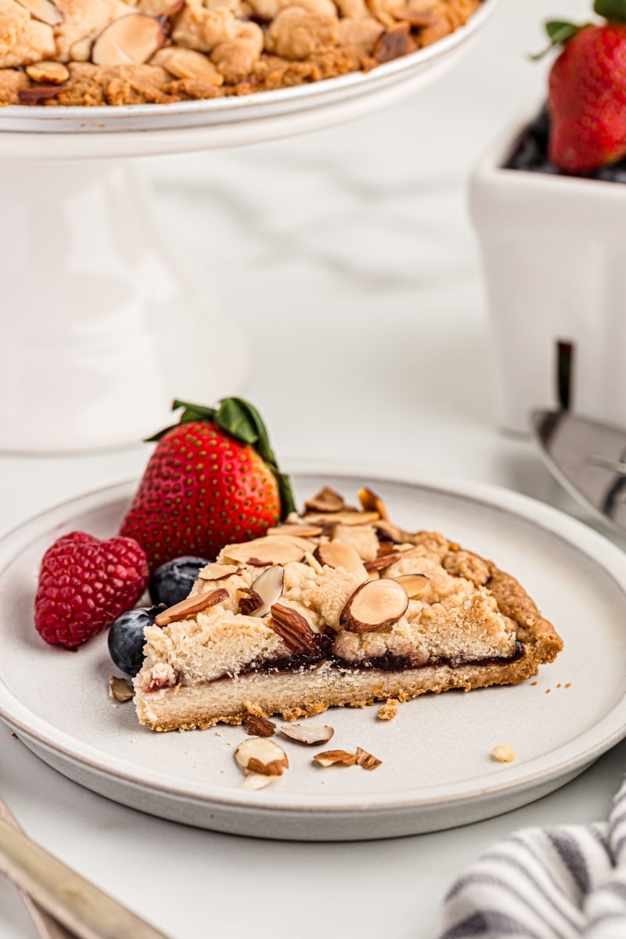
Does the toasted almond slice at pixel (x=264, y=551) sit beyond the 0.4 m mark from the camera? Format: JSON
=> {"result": true}
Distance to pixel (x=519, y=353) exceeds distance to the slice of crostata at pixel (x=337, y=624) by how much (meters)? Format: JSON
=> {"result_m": 0.168}
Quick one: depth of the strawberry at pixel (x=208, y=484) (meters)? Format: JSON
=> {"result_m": 0.498}
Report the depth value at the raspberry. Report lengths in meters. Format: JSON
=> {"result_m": 0.476}
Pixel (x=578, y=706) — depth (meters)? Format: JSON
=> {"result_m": 0.453}
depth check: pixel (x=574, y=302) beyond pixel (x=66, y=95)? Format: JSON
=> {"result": true}
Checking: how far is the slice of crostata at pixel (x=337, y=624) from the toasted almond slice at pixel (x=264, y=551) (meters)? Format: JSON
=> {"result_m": 0.034}
